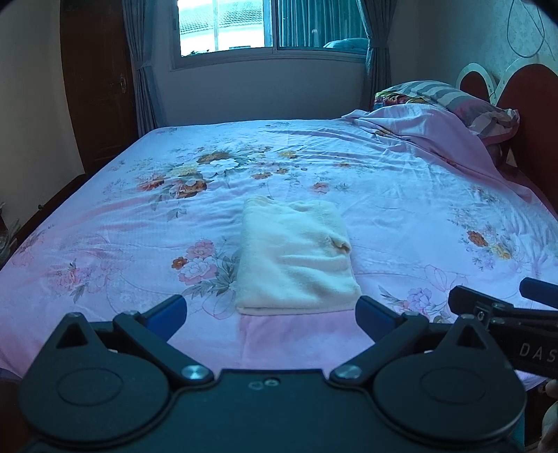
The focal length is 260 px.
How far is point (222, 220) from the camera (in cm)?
56.0
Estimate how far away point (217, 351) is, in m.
0.312
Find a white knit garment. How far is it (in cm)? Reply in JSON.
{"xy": [295, 261], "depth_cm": 40.5}
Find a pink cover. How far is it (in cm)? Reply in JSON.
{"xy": [429, 211], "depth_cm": 56.3}
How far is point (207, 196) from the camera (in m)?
0.649
